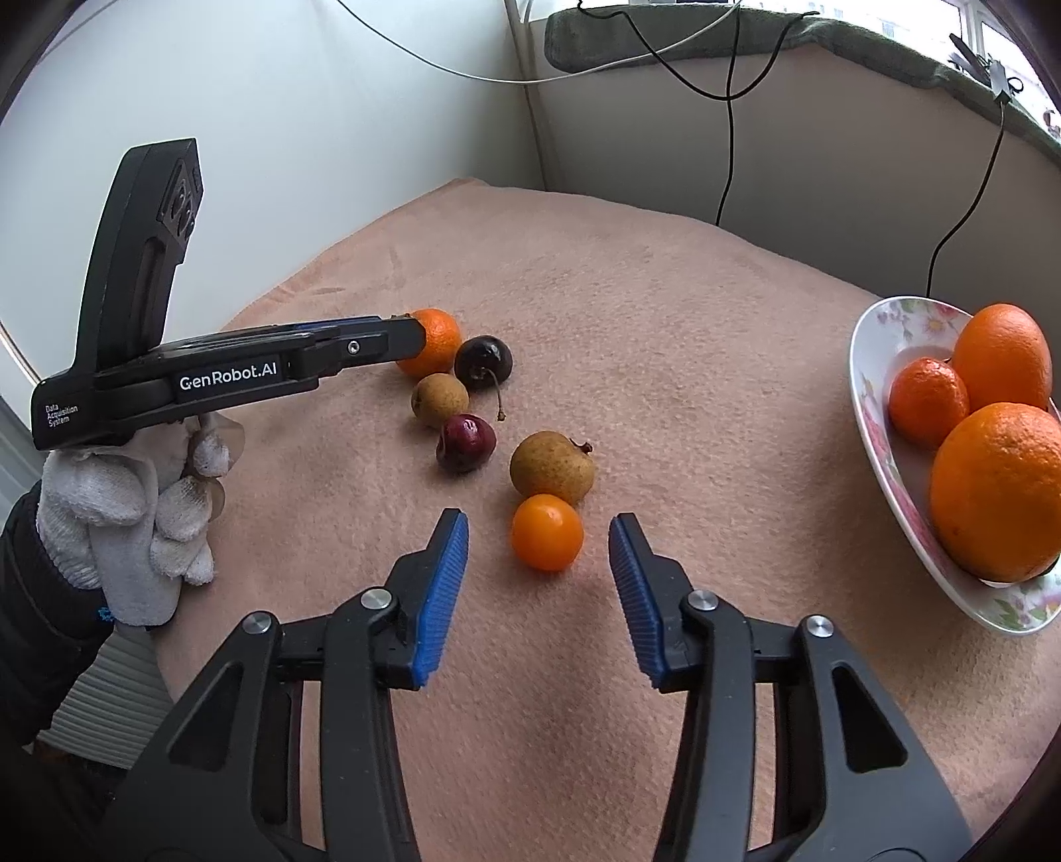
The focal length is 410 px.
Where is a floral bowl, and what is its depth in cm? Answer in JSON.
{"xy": [882, 351], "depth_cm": 13.9}
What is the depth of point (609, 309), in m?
0.216
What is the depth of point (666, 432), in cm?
16.3
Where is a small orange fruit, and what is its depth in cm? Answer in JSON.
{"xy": [547, 528], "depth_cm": 12.3}
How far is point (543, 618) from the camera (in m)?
0.124
